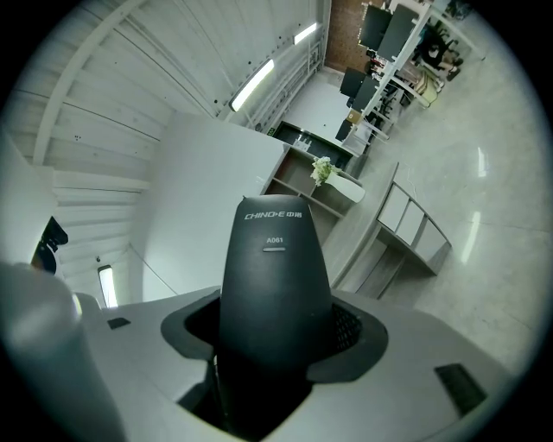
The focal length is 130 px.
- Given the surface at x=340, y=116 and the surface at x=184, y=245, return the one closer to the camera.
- the surface at x=184, y=245
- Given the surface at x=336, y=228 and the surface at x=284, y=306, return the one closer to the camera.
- the surface at x=284, y=306
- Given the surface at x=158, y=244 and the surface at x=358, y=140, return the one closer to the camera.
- the surface at x=158, y=244
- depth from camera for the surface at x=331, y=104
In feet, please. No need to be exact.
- 9 ft
